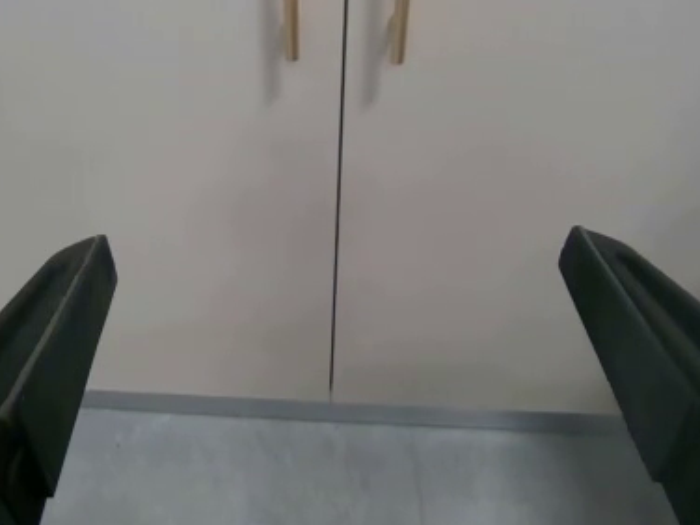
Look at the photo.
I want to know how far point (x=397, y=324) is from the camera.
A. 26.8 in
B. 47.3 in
A.
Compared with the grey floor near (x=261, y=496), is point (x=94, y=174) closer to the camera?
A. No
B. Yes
B.
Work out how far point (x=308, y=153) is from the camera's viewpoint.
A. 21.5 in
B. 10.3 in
A.
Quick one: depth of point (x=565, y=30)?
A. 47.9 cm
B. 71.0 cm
A.
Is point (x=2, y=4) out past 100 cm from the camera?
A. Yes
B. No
B.
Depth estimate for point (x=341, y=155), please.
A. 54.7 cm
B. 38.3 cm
A.
